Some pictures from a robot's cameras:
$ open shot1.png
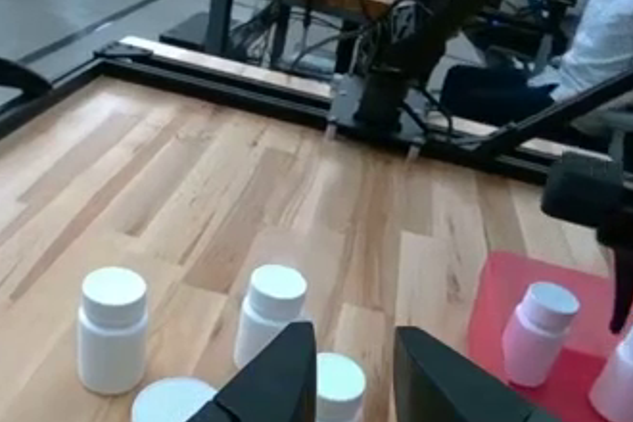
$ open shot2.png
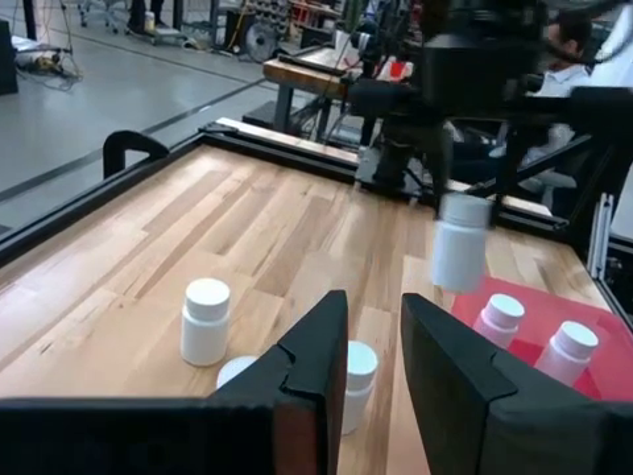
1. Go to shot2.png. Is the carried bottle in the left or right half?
right
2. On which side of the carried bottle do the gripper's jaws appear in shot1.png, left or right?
right
